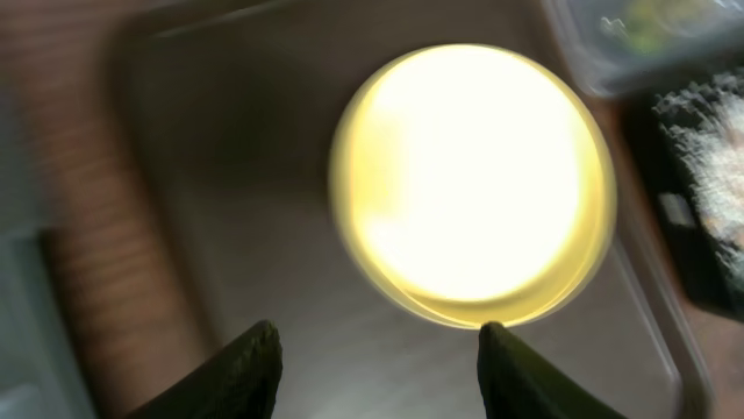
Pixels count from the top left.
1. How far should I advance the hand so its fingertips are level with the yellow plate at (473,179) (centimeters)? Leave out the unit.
17.9
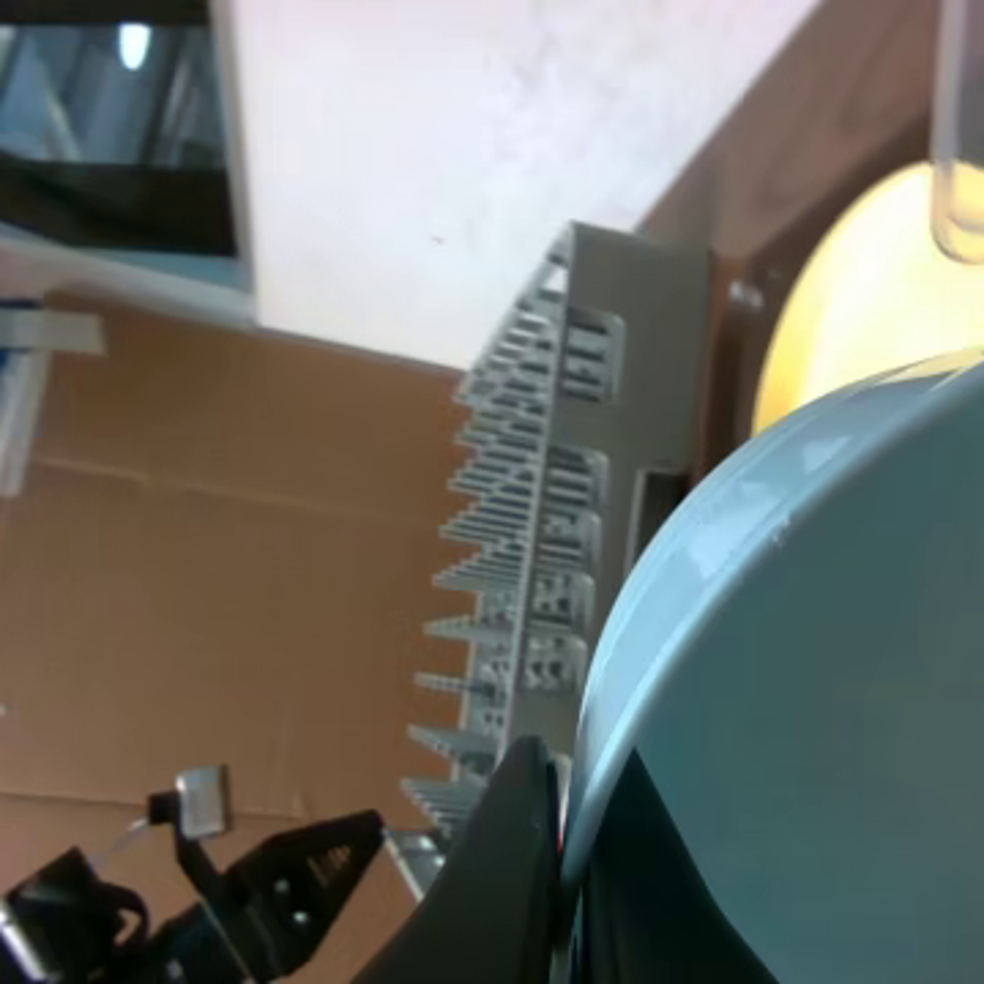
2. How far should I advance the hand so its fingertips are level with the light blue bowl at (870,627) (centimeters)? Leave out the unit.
1.9
